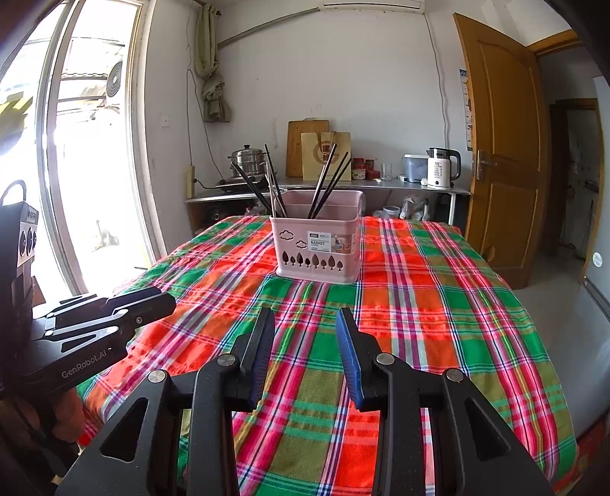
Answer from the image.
### How far do you reckon the spot at (472, 213) is from the spot at (183, 115)? Answer in metres. Leave out the unit.
2.01

### Is the spot at (481, 367) set back farther from the camera than the spot at (472, 213)?
No

### I need to know: is the spot at (361, 128) nearer the camera than the spot at (334, 216) is?
No

### Could you estimate how far the spot at (201, 164) is from the camera? Answer in metres. Leave out the unit.
1.57

### I'm wondering how far the spot at (481, 367) is from the spot at (334, 216). Answer in metres. Leave out the unit.
0.32

### What's the length of the vector from the spot at (201, 164) to the spot at (361, 128)? Answer in metres. Leave out the unit.
1.22

